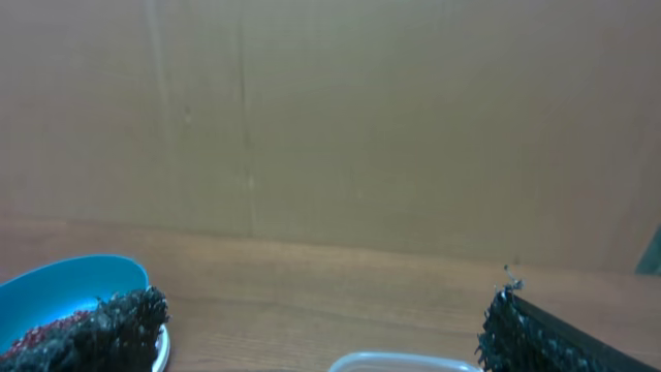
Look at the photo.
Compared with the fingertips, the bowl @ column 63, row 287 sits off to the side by 31 centimeters to the left.
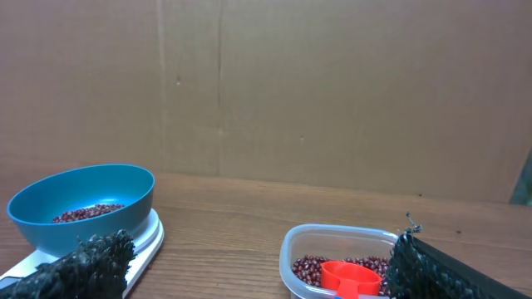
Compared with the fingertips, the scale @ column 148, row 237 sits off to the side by 16 centimeters to the left.
